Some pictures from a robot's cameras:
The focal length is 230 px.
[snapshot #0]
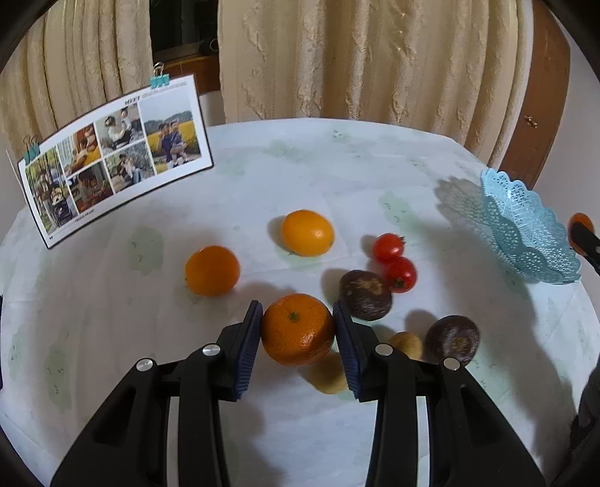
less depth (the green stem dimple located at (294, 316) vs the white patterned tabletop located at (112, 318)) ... green stem dimple
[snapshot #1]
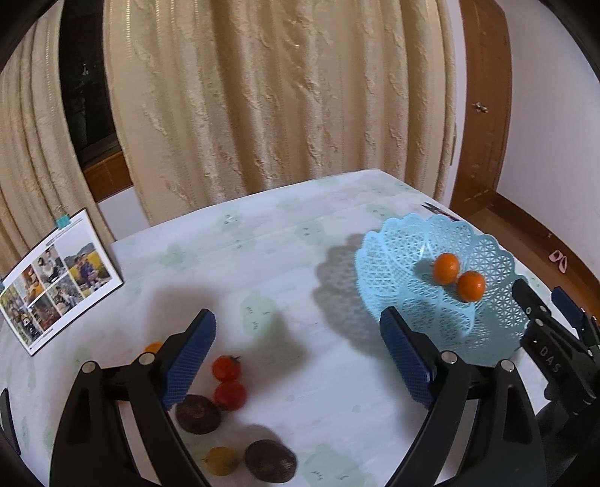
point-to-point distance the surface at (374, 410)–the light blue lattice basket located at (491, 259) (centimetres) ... 23.3
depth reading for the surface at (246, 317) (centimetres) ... 24.7
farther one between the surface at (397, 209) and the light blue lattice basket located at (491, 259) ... surface at (397, 209)
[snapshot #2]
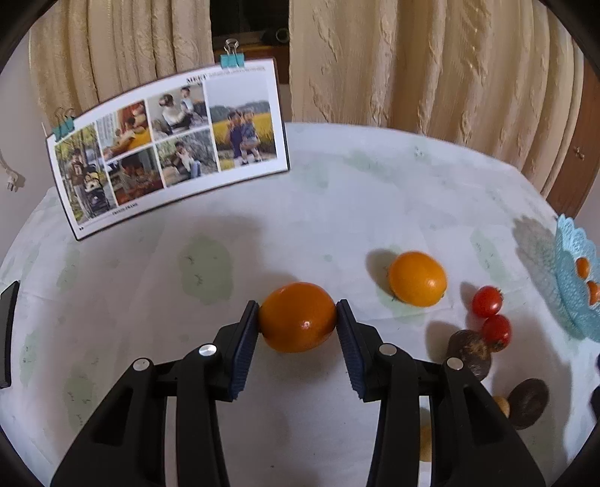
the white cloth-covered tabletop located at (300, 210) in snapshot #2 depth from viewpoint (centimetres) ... 22.1
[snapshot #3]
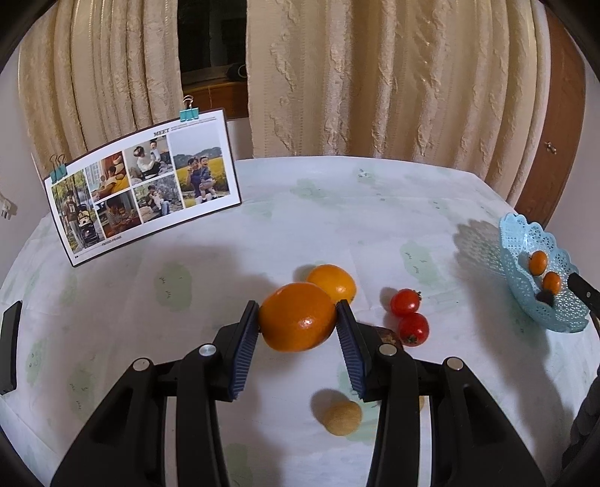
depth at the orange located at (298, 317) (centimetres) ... 10.6
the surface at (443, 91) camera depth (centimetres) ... 52.9
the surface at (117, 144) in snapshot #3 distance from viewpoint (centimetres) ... 20.9
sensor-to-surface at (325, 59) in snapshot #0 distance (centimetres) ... 49.5
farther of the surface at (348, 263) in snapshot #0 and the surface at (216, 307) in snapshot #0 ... surface at (348, 263) in snapshot #0
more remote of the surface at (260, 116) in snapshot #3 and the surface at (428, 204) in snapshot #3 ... surface at (260, 116) in snapshot #3
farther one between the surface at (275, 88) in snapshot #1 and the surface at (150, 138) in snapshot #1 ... surface at (275, 88) in snapshot #1
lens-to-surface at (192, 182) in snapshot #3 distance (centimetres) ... 28.1
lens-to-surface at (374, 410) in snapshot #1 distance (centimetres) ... 15.4
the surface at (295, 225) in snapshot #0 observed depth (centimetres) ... 17.9
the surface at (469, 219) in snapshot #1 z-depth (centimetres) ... 157.0
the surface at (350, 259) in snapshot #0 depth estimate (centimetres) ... 19.6
